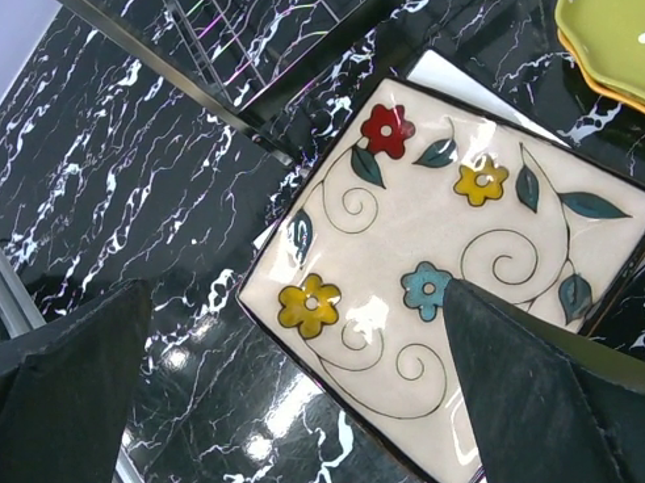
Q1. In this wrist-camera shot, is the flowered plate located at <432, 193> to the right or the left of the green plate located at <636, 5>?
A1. left

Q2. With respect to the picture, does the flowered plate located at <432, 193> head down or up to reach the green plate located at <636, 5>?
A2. up

